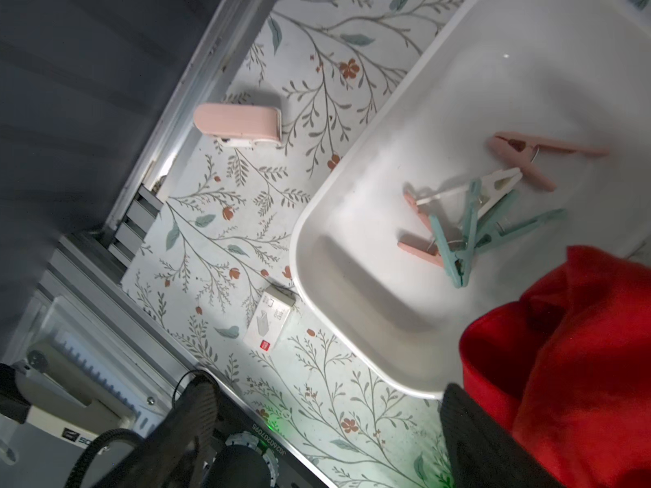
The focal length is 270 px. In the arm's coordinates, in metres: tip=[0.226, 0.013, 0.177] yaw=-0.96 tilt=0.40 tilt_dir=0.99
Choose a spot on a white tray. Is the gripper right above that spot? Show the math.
White tray: at (566, 70)
Where the gripper would land: (352, 284)
Gap right in the picture ≈ 0.148 m
Gap up in the picture ≈ 0.152 m
Picture right, in the arm's axes = (cos(yaw), sin(yaw)) = (cos(-0.96), sin(-0.96)) = (0.574, -0.819)
Picture up, in the arm's axes = (-sin(yaw), cos(yaw)) = (0.819, 0.574)
Move = gap right × picture right + gap up × picture up = 0.148 × (0.574, -0.819) + 0.152 × (0.819, 0.574) = (0.209, -0.034) m
New position = tip + move = (0.226, 0.013) + (0.209, -0.034) = (0.435, -0.021) m
Distance to move = √(0.209² + (-0.034)²) = 0.212 m
Lined up (within 0.02 m)? 0.212 ≥ 0.02, so no
